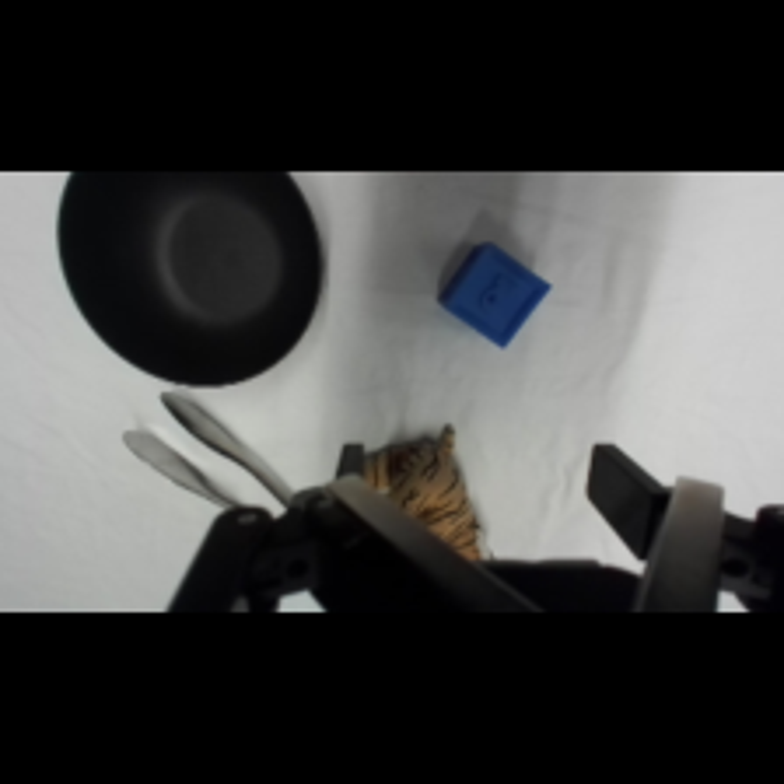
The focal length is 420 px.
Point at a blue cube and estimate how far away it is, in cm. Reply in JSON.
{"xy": [491, 292], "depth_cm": 30.5}
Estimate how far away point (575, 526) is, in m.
0.42
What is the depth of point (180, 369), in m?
0.32
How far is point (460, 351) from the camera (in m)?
0.36
